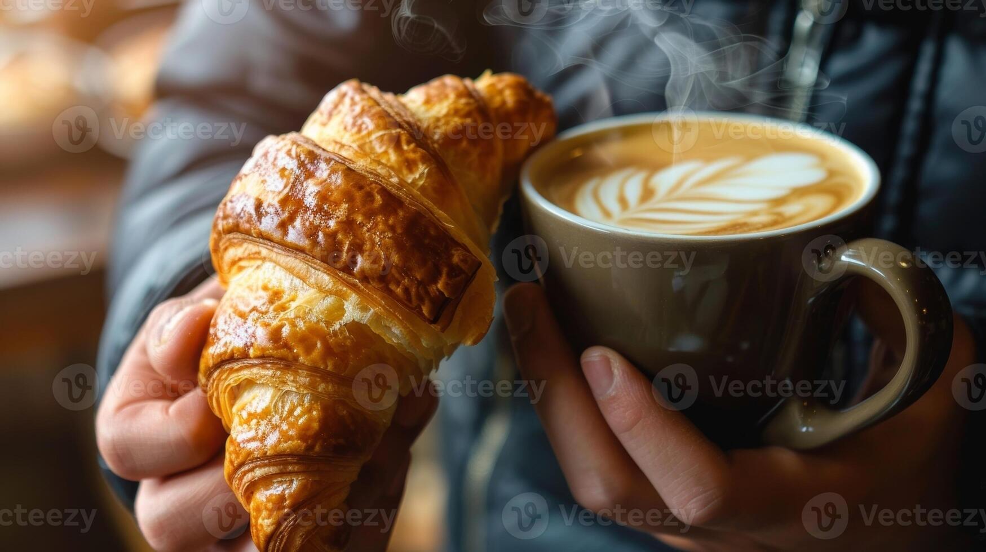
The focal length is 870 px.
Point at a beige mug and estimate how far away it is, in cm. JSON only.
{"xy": [733, 307], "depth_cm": 23.1}
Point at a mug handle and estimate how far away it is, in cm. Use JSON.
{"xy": [916, 358], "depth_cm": 21.6}
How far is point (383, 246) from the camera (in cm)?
21.1
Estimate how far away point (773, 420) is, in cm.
26.2
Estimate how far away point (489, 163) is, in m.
0.243
